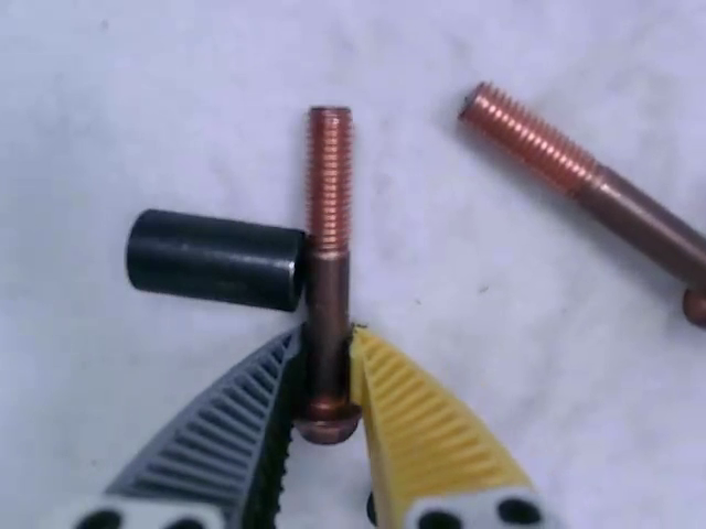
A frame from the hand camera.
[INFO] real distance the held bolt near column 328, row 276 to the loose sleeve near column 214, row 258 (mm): 24
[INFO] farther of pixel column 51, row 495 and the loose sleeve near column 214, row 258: pixel column 51, row 495
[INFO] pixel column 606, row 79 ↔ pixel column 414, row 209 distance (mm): 45
